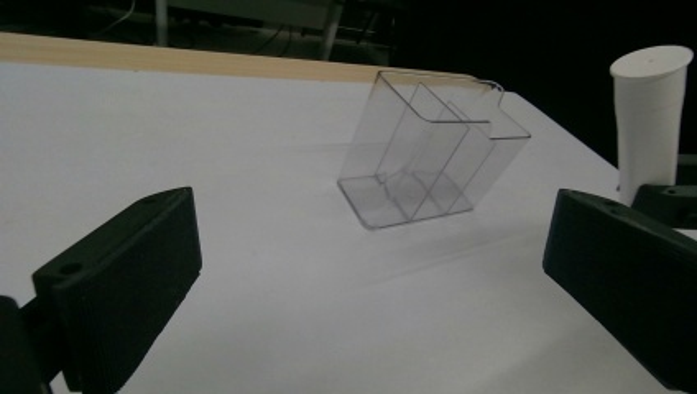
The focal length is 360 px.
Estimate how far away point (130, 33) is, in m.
1.633
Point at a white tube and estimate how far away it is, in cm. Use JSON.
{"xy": [650, 115], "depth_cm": 16.7}
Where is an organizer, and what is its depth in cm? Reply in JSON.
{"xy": [428, 155], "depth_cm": 23.5}
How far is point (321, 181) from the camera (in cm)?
30.4
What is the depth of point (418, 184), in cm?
25.7
